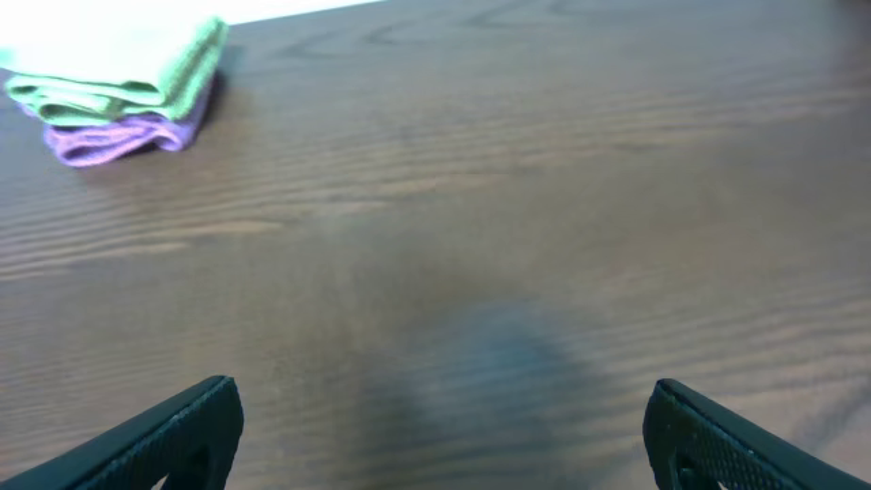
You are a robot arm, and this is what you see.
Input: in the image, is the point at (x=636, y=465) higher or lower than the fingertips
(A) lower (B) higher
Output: A
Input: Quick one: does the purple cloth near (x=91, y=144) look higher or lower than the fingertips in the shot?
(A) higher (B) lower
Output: A
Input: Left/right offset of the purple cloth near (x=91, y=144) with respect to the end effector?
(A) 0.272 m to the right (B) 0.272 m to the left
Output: B
